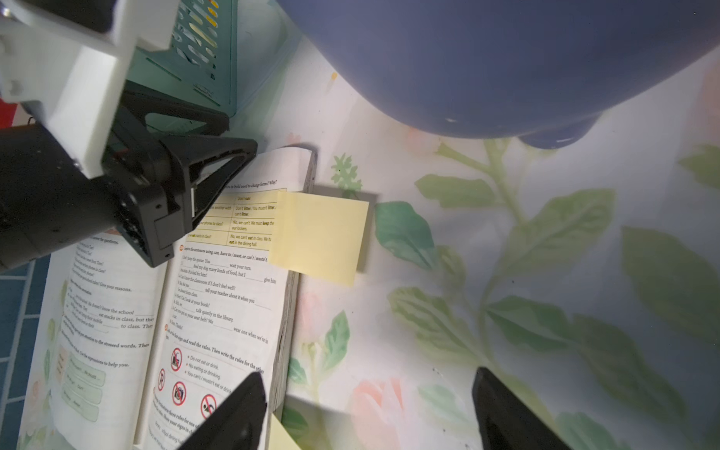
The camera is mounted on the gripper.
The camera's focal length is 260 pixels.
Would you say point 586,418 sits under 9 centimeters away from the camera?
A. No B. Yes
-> A
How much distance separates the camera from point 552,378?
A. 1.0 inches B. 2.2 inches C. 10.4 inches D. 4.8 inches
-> D
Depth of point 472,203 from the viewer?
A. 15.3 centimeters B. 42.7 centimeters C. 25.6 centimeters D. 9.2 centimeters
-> A
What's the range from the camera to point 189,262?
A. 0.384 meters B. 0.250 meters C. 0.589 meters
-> B
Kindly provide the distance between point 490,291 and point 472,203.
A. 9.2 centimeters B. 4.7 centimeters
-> B
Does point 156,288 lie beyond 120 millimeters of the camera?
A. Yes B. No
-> A
